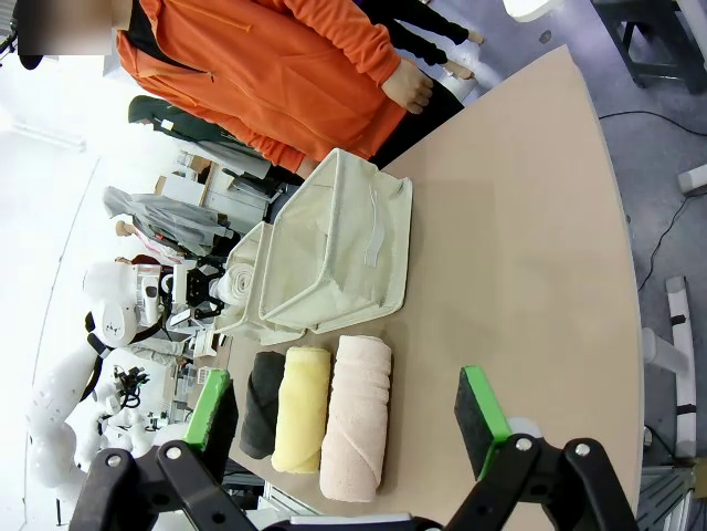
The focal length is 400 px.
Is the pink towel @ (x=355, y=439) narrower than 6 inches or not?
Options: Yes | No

Yes

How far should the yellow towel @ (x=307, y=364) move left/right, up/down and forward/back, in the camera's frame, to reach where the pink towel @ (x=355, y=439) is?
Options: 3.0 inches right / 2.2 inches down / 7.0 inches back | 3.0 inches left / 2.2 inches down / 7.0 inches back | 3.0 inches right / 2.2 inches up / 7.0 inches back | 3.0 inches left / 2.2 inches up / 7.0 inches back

3.0 inches right / 2.2 inches down / 7.0 inches back

